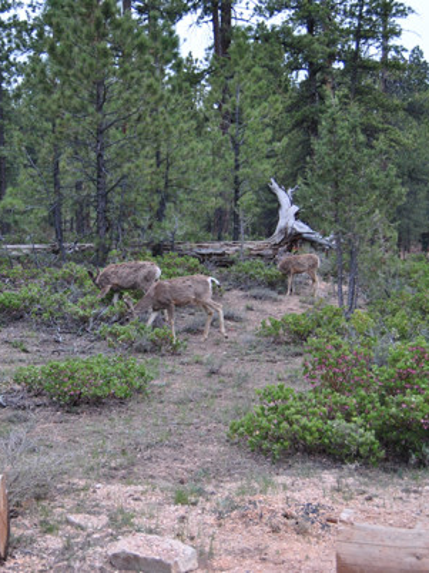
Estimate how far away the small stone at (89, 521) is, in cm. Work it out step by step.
Endpoints: (65, 519), (108, 522)
Actual size: about 32.9 cm
Size in the image = sqrt((108 - 65)^2 + (522 - 519)^2) = 43 px
Focal length: about 630 px
Depth = focal length * actual size / size in the image = 630 * 32.9 / 43 = 482.0 cm
